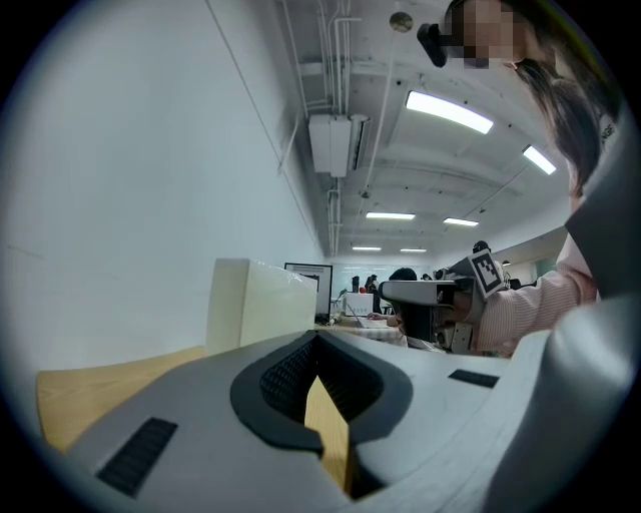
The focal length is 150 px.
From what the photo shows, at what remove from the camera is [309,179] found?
2.505m

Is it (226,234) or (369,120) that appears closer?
(226,234)

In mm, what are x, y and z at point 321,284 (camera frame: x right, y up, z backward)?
(14, -227, -1254)

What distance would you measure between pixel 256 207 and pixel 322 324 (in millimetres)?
1022

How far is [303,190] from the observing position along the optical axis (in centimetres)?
214.7

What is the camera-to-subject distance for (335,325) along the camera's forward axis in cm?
119.6

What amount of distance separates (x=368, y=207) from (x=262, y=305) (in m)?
4.506

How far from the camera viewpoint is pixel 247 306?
140 millimetres

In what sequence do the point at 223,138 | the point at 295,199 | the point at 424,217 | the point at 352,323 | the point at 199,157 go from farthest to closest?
the point at 424,217 > the point at 295,199 > the point at 352,323 > the point at 223,138 > the point at 199,157

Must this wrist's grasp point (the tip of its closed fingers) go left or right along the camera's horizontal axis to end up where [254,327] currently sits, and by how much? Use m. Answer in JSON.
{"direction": "left", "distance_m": 0.077}

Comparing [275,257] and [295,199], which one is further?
[295,199]

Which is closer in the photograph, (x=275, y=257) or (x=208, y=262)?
(x=208, y=262)

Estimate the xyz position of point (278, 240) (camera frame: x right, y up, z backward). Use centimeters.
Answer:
(-37.8, 15.1, -138.3)

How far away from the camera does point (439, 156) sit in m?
1.973

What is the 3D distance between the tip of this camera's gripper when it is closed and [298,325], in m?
0.170

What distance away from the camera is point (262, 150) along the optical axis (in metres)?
0.911

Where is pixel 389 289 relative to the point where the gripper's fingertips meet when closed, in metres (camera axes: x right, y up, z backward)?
(0.081, 0.013, -0.070)

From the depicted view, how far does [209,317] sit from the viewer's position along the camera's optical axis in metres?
0.144

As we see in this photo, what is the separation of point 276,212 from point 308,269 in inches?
22.70

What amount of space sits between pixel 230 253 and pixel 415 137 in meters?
2.913

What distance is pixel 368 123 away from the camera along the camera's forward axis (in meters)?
1.368

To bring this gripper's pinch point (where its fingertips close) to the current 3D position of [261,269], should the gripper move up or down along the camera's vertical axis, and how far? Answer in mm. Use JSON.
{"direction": "up", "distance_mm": 40}

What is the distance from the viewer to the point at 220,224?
0.645 meters

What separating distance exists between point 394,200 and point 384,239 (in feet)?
6.898

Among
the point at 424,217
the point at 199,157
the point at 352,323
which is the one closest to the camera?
the point at 199,157

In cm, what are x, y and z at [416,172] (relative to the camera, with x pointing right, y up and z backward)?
(204.1, 178.1, -262.8)

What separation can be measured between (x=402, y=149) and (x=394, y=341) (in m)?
2.807
